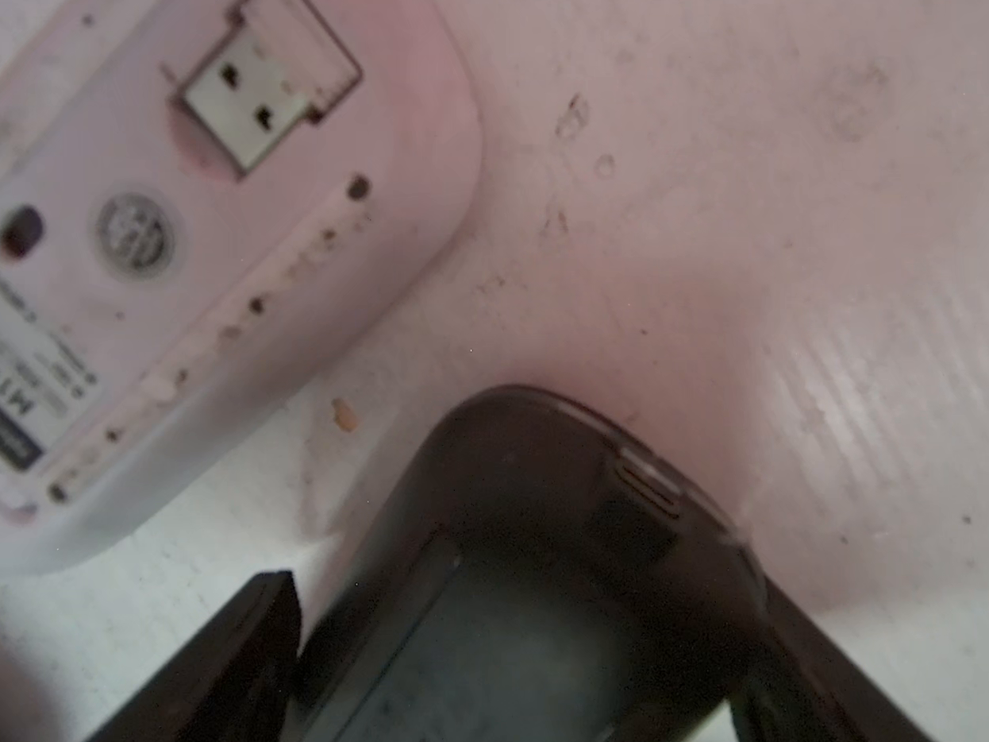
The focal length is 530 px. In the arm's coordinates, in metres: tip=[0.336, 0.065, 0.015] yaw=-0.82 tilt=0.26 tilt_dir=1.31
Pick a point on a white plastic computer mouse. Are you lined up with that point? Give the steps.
White plastic computer mouse: at (204, 181)
Spot straight below the gripper: (528, 575)
Error right in the picture ≈ -0.041 m
Error up in the picture ≈ 0.069 m
Picture right, in the arm's axes = (cos(yaw), sin(yaw)) = (cos(-0.82), sin(-0.82)) = (0.682, -0.731)
Picture up, in the arm's axes = (-sin(yaw), cos(yaw)) = (0.731, 0.682)
Move = error right * picture right + error up * picture up = -0.041 * (0.682, -0.731) + 0.069 * (0.731, 0.682) = (0.022, 0.077) m
Goal = tip + move = (0.336, 0.065) + (0.022, 0.077) = (0.358, 0.142) m
Length of the move = sqrt(0.022^2 + 0.077^2) = 0.080 m
Lined up (within 0.02 m)? 0.080 >= 0.02, so no
